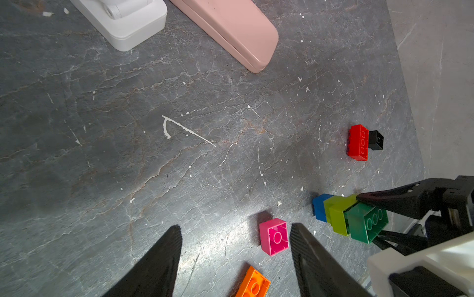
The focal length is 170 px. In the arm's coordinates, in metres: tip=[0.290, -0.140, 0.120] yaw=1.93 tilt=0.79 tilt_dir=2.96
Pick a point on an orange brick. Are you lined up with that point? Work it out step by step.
Orange brick: pixel (252, 284)
Where the gripper would land if lowered vertically: (193, 206)
Offset right in the picture ≈ 0.071 m
Offset up in the picture ≈ -0.086 m
Picture right, in the arm's axes = (cos(yaw), sin(yaw)) = (cos(1.93), sin(1.93)) = (-0.352, 0.936)
Picture up, in the arm's axes = (-sin(yaw), cos(yaw)) = (-0.936, -0.352)
Move = offset right · picture right + offset up · picture up = 0.071 · (-0.352, 0.936) + (-0.086) · (-0.936, -0.352) = (0.056, 0.097) m
New position = tip + move = (0.290, -0.140) + (0.056, 0.097) = (0.346, -0.043) m
Length of the move = √(0.056² + 0.097²) = 0.112 m
Lined up (within 0.02 m)? 0.112 ≥ 0.02, so no
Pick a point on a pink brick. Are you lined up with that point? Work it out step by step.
Pink brick: pixel (274, 236)
Where the gripper would land if lowered vertically: (193, 206)
Offset right in the picture ≈ 0.103 m
Offset up in the picture ≈ -0.041 m
Picture right, in the arm's axes = (cos(yaw), sin(yaw)) = (cos(1.93), sin(1.93)) = (-0.352, 0.936)
Picture up, in the arm's axes = (-sin(yaw), cos(yaw)) = (-0.936, -0.352)
Move = offset right · picture right + offset up · picture up = 0.103 · (-0.352, 0.936) + (-0.041) · (-0.936, -0.352) = (0.002, 0.111) m
New position = tip + move = (0.290, -0.140) + (0.002, 0.111) = (0.292, -0.029) m
Length of the move = √(0.002² + 0.111²) = 0.111 m
Lined up (within 0.02 m)? 0.111 ≥ 0.02, so no
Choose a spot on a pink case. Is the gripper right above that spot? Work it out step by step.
Pink case: pixel (231, 27)
Where the gripper would land if lowered vertically: (193, 206)
Offset right in the picture ≈ 0.029 m
Offset up in the picture ≈ 0.200 m
Picture right, in the arm's axes = (cos(yaw), sin(yaw)) = (cos(1.93), sin(1.93)) = (-0.352, 0.936)
Picture up, in the arm's axes = (-sin(yaw), cos(yaw)) = (-0.936, -0.352)
Move = offset right · picture right + offset up · picture up = 0.029 · (-0.352, 0.936) + 0.200 · (-0.936, -0.352) = (-0.197, -0.043) m
New position = tip + move = (0.290, -0.140) + (-0.197, -0.043) = (0.093, -0.183) m
Length of the move = √((-0.197)² + (-0.043)²) = 0.202 m
Lined up (within 0.02 m)? 0.202 ≥ 0.02, so no
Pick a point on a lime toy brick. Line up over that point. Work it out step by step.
Lime toy brick: pixel (341, 214)
Where the gripper would land if lowered vertically: (193, 206)
Offset right in the picture ≈ 0.185 m
Offset up in the picture ≈ -0.016 m
Picture right, in the arm's axes = (cos(yaw), sin(yaw)) = (cos(1.93), sin(1.93)) = (-0.352, 0.936)
Picture up, in the arm's axes = (-sin(yaw), cos(yaw)) = (-0.936, -0.352)
Move = offset right · picture right + offset up · picture up = 0.185 · (-0.352, 0.936) + (-0.016) · (-0.936, -0.352) = (-0.050, 0.179) m
New position = tip + move = (0.290, -0.140) + (-0.050, 0.179) = (0.240, 0.039) m
Length of the move = √((-0.050)² + 0.179²) = 0.186 m
Lined up before the move (within 0.02 m)? 0.186 ≥ 0.02, so no
